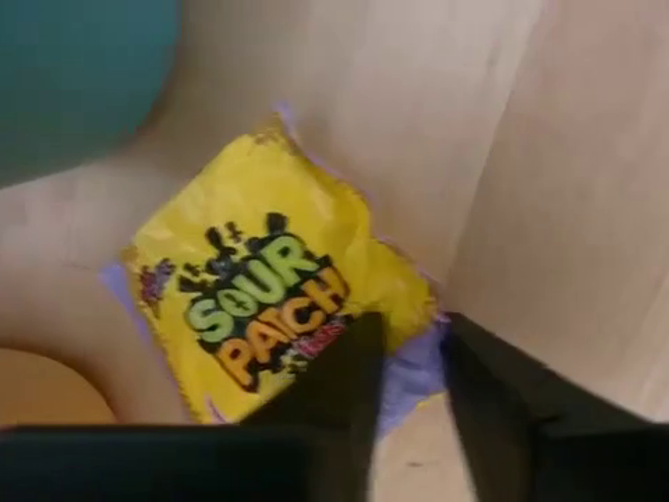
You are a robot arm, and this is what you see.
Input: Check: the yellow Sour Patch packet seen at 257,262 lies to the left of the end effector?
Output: Yes.
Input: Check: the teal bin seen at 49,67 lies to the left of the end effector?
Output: Yes.
